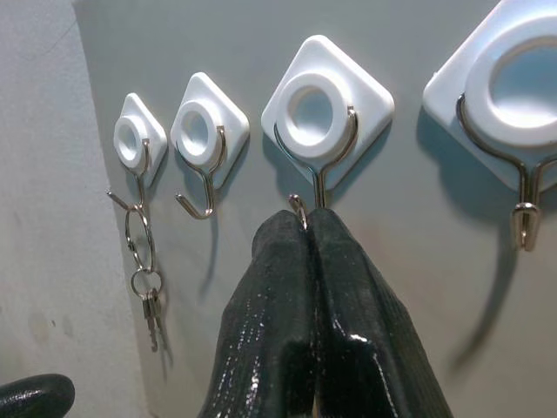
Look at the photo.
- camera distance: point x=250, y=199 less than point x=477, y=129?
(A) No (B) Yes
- A
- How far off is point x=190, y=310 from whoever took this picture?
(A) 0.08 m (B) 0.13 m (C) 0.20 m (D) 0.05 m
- C
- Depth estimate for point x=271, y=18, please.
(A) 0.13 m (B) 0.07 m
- A
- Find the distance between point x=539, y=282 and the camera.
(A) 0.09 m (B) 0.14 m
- A
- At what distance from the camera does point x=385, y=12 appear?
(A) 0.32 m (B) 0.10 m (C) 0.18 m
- B
